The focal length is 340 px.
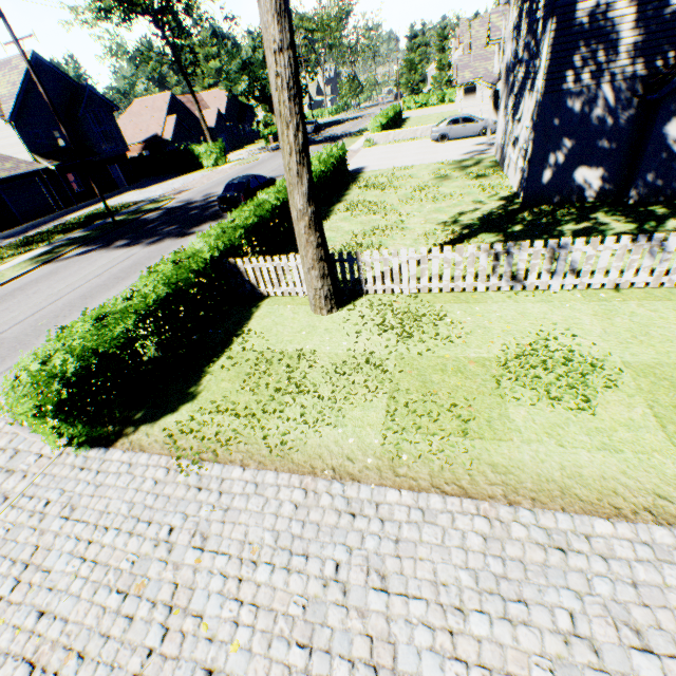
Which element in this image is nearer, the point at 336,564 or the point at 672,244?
the point at 336,564

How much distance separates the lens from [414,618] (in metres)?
3.65

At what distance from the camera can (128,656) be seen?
12.4 feet

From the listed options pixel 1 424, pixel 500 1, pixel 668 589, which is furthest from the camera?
pixel 500 1

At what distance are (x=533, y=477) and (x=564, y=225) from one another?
9.60 metres

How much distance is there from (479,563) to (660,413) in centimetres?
374

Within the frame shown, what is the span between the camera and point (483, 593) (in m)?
3.73

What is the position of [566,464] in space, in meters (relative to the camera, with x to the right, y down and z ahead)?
(3.20, 1.76, 4.72)

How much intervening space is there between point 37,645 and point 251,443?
11.0ft

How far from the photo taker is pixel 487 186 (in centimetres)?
1566

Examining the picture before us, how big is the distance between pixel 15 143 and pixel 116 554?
1491 inches

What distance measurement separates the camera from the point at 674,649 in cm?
317

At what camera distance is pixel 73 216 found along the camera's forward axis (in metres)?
27.4

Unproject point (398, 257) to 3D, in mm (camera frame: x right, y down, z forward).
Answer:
(1527, -2032, 8500)

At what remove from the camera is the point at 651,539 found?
387cm

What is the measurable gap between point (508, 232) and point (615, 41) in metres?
5.77

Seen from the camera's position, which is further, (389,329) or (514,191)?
(514,191)

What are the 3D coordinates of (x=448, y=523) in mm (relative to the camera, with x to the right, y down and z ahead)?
(1422, 2389, 4355)

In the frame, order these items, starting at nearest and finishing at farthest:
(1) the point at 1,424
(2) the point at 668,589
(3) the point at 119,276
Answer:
(2) the point at 668,589 < (1) the point at 1,424 < (3) the point at 119,276

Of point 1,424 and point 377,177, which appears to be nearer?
point 1,424

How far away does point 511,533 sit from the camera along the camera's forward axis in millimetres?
4145

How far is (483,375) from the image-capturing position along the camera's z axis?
6309mm

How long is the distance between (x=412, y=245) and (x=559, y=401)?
748 cm
